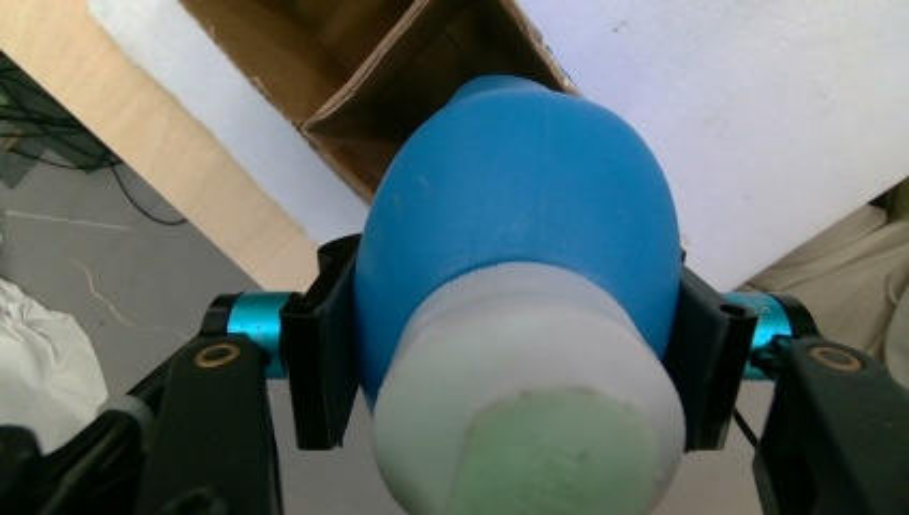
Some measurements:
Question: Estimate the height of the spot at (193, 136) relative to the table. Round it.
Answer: Its height is 0 inches.

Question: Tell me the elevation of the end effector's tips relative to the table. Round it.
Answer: I'd estimate 11 inches.

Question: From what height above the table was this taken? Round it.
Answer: The camera is at 15 inches.

